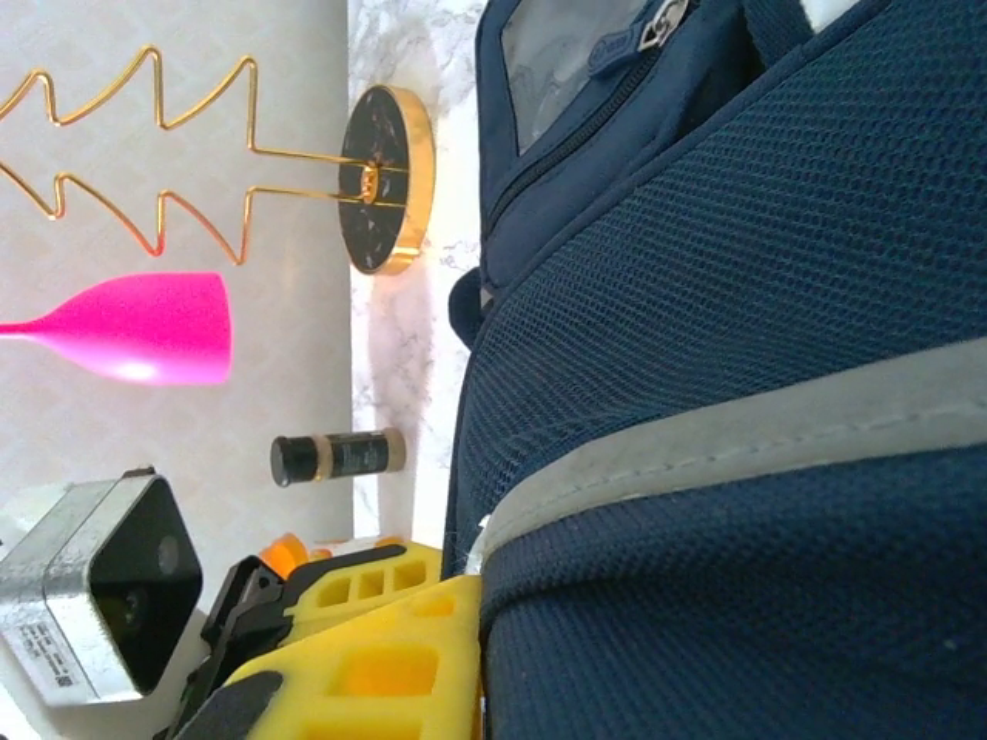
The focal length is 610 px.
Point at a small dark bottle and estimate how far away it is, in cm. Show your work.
Pixel: (364, 454)
Edge pixels: (270, 462), (405, 452)
Span in the image = sqrt((405 - 270)^2 + (462 - 452)^2) = 135 px
Real span: about 11.1 cm
Distance = focal length * real span / span in the image = 610 * 11.1 / 135 = 50.2 cm
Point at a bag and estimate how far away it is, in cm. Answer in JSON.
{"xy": [720, 309], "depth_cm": 11.7}
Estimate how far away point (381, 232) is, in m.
0.497
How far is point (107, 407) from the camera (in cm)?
56.1
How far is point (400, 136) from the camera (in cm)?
46.2
